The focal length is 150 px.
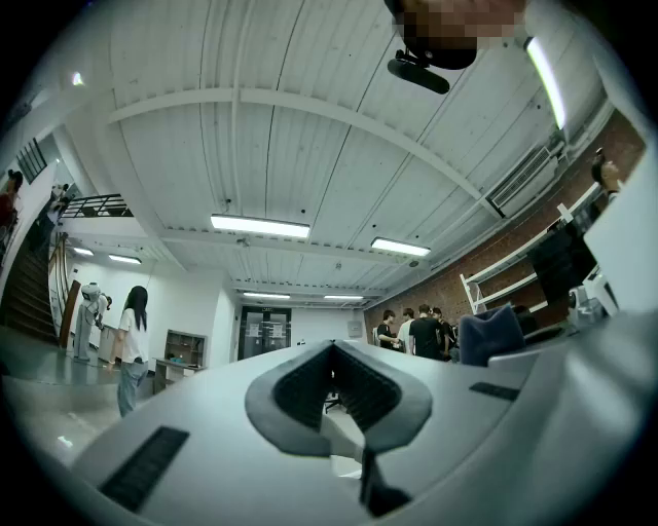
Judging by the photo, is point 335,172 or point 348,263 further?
point 348,263

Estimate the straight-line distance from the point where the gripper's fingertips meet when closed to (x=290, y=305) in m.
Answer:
5.084

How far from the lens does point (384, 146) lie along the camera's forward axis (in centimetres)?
133.9

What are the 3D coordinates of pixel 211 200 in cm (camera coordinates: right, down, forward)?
(-158.6, -84.5, 169.1)

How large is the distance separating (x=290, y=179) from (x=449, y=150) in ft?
6.230

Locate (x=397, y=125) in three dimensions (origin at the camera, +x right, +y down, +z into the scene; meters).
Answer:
(0.652, -1.340, 1.131)

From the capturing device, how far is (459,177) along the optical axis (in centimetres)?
139.4

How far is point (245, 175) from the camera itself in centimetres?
149.2

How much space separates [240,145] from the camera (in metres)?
1.200

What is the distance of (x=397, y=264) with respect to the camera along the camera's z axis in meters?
3.167

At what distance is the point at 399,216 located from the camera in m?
2.237

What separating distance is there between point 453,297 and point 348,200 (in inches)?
123.07

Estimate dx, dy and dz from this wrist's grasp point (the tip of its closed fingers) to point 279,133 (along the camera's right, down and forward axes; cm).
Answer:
(-48.9, -129.7, 106.1)

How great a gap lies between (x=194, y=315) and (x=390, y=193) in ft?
13.530

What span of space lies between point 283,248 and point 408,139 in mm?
2221

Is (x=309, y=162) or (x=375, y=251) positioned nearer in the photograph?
(x=309, y=162)

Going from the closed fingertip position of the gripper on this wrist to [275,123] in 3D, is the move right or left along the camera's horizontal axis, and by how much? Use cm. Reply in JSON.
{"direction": "left", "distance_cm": 51.2}

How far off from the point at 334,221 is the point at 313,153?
104.1 cm

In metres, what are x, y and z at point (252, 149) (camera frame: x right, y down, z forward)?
(-0.785, -1.163, 1.263)

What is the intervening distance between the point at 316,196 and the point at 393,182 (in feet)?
3.252

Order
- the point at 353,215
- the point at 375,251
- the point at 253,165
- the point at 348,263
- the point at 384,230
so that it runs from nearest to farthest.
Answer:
1. the point at 253,165
2. the point at 353,215
3. the point at 384,230
4. the point at 375,251
5. the point at 348,263

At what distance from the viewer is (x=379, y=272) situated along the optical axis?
13.164ft

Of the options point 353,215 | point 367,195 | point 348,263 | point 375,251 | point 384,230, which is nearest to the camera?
point 367,195

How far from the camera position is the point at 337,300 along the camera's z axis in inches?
195.91

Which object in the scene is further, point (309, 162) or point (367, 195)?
point (367, 195)

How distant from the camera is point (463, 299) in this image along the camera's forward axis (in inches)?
104.94

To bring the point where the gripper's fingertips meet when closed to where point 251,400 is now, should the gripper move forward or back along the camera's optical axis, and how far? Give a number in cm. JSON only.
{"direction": "back", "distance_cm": 5.1}
